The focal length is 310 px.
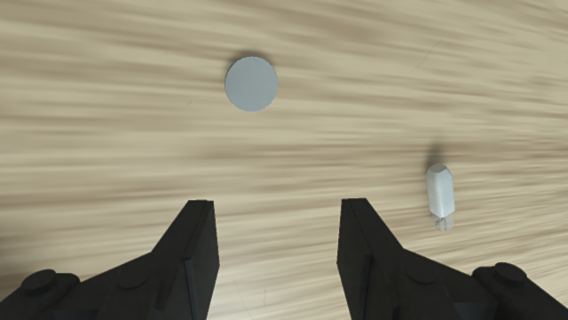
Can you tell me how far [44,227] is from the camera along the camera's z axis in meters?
0.130

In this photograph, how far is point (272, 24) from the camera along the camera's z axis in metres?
0.135

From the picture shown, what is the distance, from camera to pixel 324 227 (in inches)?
7.40

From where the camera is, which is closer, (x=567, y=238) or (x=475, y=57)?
(x=475, y=57)

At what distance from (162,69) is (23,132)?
0.056 metres

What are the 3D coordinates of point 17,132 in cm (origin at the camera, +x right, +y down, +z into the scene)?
(-10.0, -1.1, 11.5)

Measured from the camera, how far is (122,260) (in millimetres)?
148

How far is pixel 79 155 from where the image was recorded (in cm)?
12.6

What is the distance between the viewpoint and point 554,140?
24.4 cm

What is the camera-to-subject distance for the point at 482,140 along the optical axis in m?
0.213

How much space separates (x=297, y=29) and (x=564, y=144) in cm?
25.5

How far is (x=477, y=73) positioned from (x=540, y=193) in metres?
0.150

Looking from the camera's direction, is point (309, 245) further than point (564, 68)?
No

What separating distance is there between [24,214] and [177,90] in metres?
0.080

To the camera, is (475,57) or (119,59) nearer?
(119,59)

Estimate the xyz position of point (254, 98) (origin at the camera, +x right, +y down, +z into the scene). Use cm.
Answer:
(-1.4, -2.8, 14.2)

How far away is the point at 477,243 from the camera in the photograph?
25.6cm
